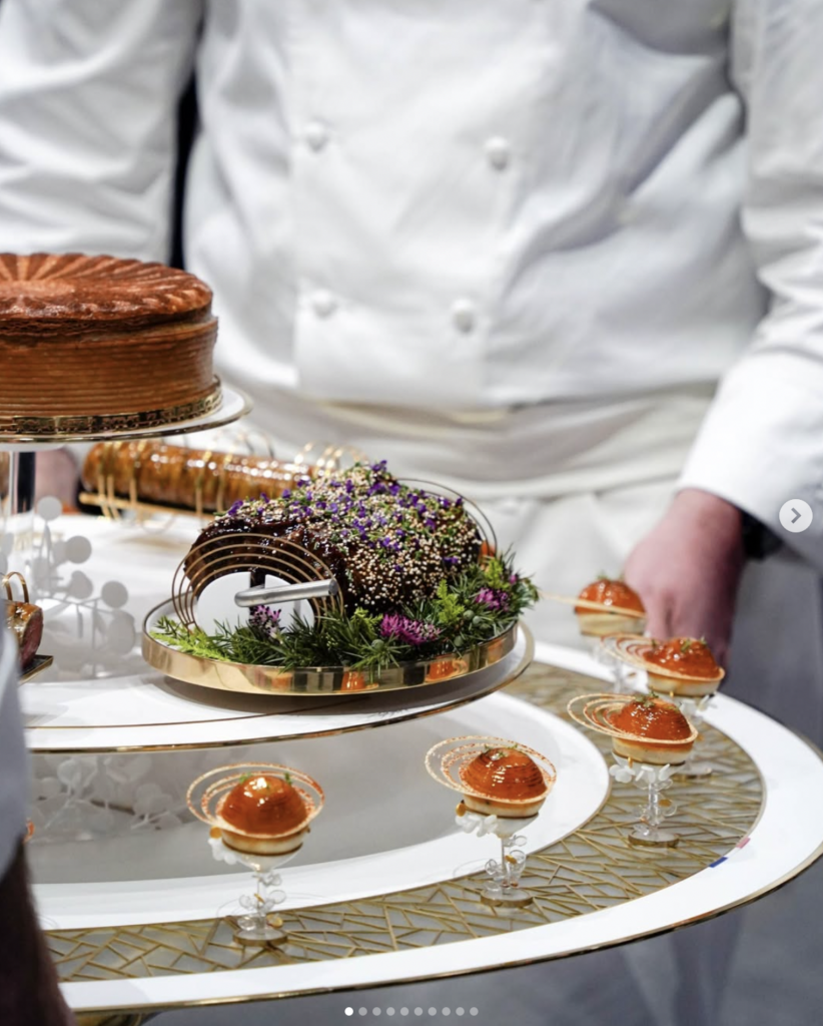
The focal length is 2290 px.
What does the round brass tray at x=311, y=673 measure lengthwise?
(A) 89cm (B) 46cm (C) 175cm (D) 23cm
(D)
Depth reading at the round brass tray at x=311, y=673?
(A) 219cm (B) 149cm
(B)
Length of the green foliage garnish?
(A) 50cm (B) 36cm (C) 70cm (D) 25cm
(D)
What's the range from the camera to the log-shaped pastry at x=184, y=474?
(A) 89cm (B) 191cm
(B)
